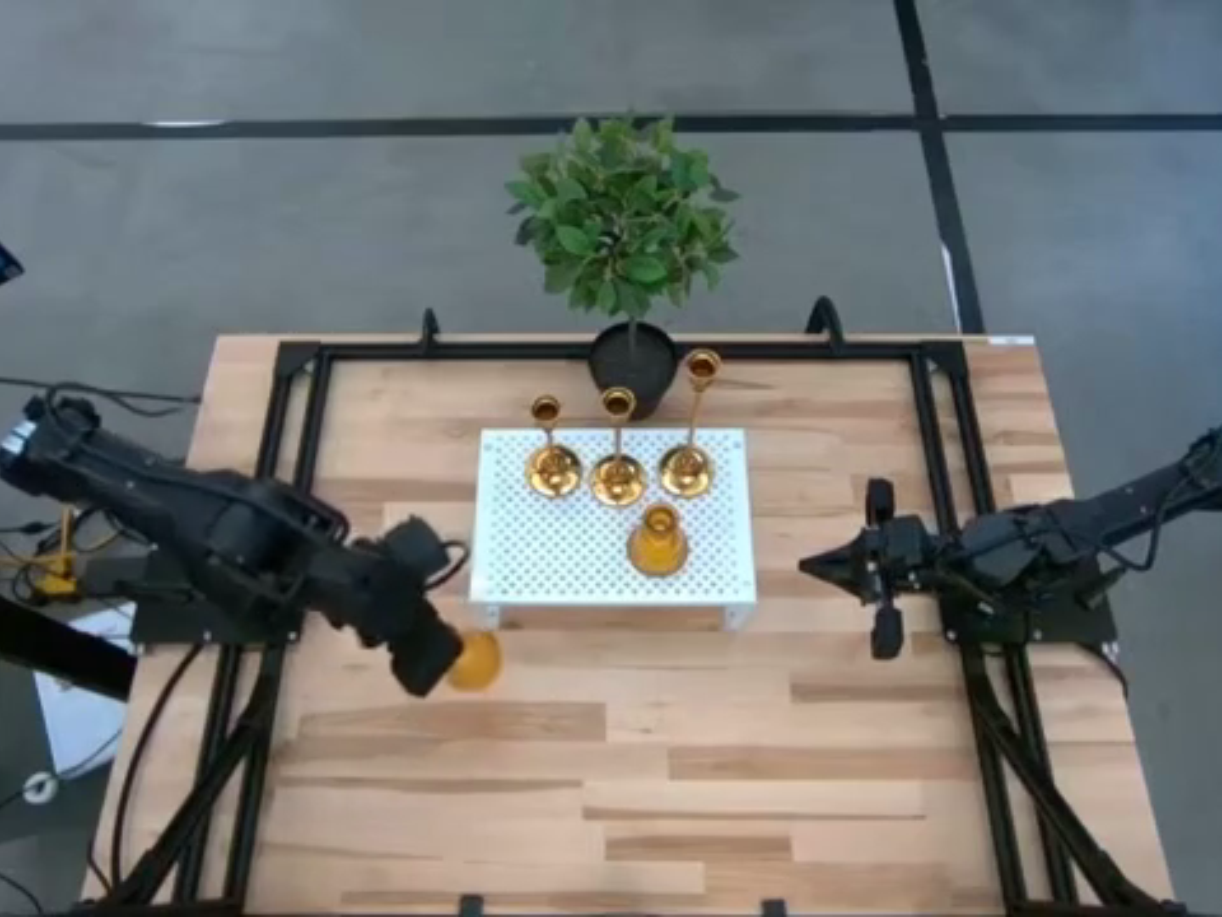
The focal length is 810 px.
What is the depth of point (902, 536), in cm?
79.2
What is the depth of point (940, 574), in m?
0.82
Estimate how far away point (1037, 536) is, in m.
0.75
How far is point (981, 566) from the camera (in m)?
0.76
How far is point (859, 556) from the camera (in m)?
0.87
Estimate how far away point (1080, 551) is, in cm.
80.2
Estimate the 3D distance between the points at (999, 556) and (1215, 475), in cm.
26.4
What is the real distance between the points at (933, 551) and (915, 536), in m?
0.06
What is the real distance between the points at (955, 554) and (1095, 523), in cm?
13.9
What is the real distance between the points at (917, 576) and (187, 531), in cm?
63.5
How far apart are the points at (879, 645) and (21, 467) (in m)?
0.80
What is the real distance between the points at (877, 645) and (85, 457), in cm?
72.6
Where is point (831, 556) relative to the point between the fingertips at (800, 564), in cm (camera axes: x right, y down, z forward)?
2.9, -1.0, -1.5
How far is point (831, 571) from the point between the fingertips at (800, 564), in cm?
3.6
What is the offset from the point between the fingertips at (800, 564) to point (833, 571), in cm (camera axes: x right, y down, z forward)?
2.9, 0.5, -2.5
